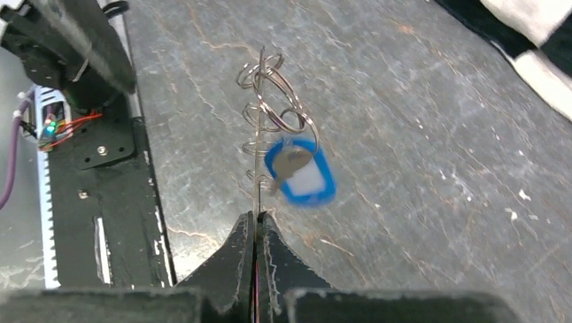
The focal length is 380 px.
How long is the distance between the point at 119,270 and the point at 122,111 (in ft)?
0.60

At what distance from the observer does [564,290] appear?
0.35 meters

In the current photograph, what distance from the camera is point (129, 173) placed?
0.41 m

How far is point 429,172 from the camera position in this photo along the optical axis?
1.312ft

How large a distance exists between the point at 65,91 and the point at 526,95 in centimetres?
49.7

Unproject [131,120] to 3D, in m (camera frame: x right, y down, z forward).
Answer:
(-0.179, -0.047, 0.434)

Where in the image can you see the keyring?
(262,106)

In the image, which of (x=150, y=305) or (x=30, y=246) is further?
(x=30, y=246)

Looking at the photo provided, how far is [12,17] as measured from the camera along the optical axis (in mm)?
306

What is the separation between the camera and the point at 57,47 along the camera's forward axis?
1.081ft

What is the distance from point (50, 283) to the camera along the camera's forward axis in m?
0.36

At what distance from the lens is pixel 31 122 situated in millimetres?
445

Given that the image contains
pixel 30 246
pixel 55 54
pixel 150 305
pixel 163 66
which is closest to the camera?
pixel 150 305

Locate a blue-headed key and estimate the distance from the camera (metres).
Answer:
(301,177), 0.401 metres

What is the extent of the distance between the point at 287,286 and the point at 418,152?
0.36 m

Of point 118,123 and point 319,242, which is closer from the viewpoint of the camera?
point 319,242

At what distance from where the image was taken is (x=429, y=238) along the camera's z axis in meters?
0.37

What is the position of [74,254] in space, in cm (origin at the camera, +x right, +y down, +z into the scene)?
(-21.6, 9.5, 37.3)

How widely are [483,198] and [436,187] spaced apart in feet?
0.15
